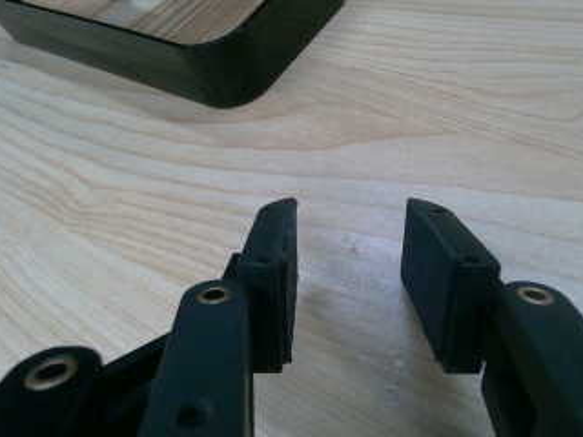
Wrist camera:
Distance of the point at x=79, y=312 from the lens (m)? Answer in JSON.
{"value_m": 0.132}

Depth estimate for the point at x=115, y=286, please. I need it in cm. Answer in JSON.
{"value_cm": 13.4}

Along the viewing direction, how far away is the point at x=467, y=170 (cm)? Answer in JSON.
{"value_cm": 12.4}

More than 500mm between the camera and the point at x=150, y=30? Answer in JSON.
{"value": false}

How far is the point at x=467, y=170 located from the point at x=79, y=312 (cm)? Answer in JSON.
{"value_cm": 13.3}

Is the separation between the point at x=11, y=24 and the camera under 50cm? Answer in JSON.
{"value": true}

